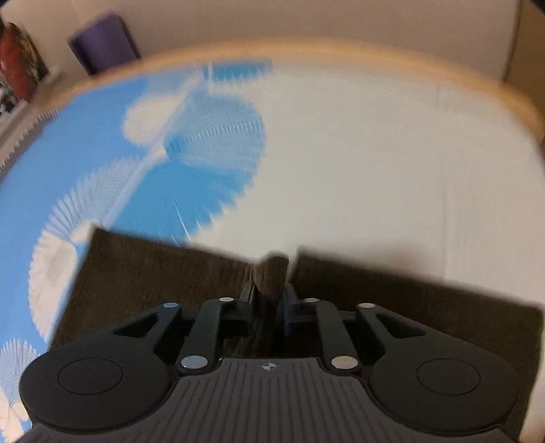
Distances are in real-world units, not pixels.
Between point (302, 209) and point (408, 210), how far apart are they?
0.091 m

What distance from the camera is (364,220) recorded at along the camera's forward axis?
0.197 metres

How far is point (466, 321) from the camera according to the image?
124mm

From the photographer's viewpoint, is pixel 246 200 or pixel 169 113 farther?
pixel 169 113

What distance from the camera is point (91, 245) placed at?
19.9cm

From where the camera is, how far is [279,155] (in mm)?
247

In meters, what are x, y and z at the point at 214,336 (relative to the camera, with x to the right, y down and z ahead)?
(-0.017, 0.031, 0.069)

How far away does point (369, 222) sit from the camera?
0.195m

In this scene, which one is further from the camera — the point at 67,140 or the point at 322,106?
the point at 67,140

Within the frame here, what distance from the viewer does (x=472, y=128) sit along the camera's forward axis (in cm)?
22.6

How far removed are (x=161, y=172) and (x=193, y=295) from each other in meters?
0.168

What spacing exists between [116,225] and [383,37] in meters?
0.730

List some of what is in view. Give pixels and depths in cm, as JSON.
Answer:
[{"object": "pants", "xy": [143, 273], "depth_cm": 17.9}]

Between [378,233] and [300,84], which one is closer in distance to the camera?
[378,233]

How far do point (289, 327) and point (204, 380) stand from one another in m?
0.045

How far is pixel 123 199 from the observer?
0.261m

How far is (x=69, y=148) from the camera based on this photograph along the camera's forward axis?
1.246 ft

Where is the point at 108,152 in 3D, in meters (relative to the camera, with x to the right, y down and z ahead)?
(-0.252, -0.120, 0.324)
